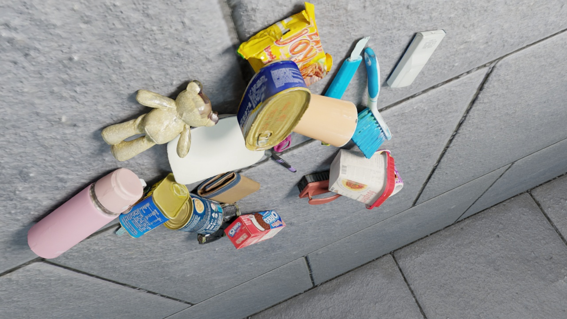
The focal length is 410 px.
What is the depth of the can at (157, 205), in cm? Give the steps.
Opposite edges: (118, 235), (177, 182)
Real size ≈ 13.4 cm
Apparent size = sqrt((177 - 118)^2 + (235 - 182)^2) = 79 px
Depth = focal length * real size / apparent size = 410 * 13.4 / 79 = 69.5 cm
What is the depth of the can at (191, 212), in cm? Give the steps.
Opposite edges: (163, 223), (221, 223)
Real size ≈ 11.5 cm
Apparent size = 221 - 163 = 58 px
Depth = focal length * real size / apparent size = 410 * 11.5 / 58 = 81.3 cm
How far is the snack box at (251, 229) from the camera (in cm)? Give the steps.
Opposite edges: (226, 236), (280, 218)
Real size ≈ 13.9 cm
Apparent size = sqrt((280 - 226)^2 + (236 - 218)^2) = 57 px
Depth = focal length * real size / apparent size = 410 * 13.9 / 57 = 100.0 cm
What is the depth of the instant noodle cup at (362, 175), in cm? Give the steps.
Opposite edges: (328, 178), (395, 178)
Real size ≈ 15.2 cm
Apparent size = 395 - 328 = 67 px
Depth = focal length * real size / apparent size = 410 * 15.2 / 67 = 93.0 cm
